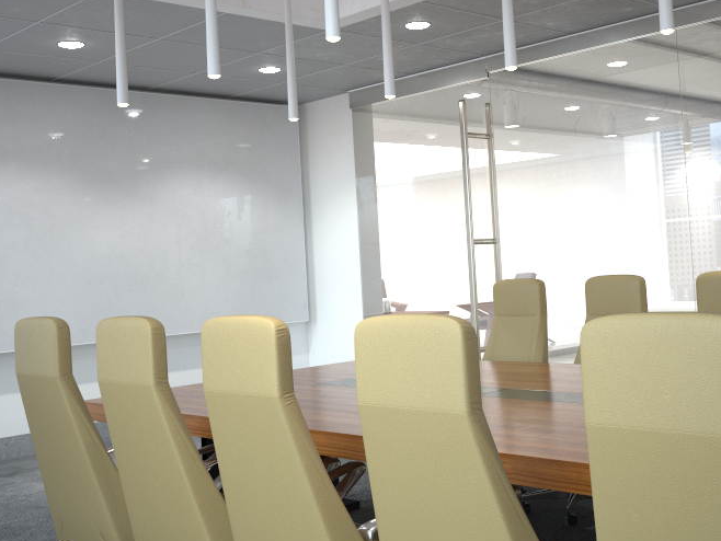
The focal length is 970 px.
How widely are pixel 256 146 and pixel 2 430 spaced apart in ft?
12.8

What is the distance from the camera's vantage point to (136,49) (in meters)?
8.29

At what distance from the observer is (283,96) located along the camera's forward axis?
35.5ft

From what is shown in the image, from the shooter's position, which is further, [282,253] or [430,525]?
[282,253]

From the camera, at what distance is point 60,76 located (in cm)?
921

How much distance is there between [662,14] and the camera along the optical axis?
469 centimetres

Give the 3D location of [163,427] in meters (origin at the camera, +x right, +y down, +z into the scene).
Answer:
(-0.74, 0.59, 3.77)

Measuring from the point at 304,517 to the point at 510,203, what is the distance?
244 inches

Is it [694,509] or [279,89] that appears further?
[279,89]

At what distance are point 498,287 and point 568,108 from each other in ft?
7.85

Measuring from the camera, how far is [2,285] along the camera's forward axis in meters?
8.88

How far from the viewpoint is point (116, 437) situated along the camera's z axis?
4080mm

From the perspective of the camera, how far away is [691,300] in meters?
7.73

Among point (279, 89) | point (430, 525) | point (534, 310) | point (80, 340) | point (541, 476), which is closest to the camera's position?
point (430, 525)

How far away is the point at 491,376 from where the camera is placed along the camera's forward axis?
5.47m

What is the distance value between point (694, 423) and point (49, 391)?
316 cm

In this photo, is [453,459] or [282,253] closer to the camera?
[453,459]

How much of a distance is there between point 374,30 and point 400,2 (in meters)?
0.87

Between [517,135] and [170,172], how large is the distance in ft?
11.8

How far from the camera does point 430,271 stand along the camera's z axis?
9.89m

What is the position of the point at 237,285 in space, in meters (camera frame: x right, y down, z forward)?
(-1.32, 0.15, 10.56)

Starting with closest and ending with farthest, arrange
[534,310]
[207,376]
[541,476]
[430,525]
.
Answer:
[430,525] < [541,476] < [207,376] < [534,310]

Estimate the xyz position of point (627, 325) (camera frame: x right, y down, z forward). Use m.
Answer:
(0.61, 0.13, 2.18)
